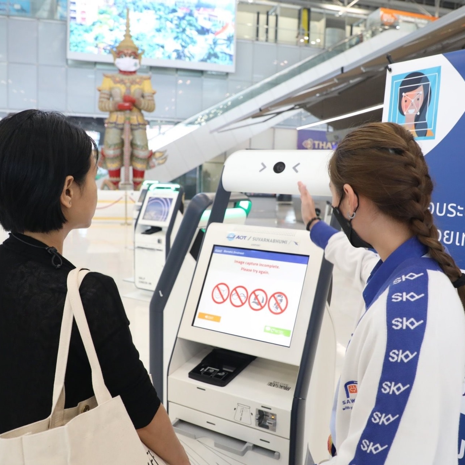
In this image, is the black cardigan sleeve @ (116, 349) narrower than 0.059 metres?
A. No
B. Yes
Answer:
A
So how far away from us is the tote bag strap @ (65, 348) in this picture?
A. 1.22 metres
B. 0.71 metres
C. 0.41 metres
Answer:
A
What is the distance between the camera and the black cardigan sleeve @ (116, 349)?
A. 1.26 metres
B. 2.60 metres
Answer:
A
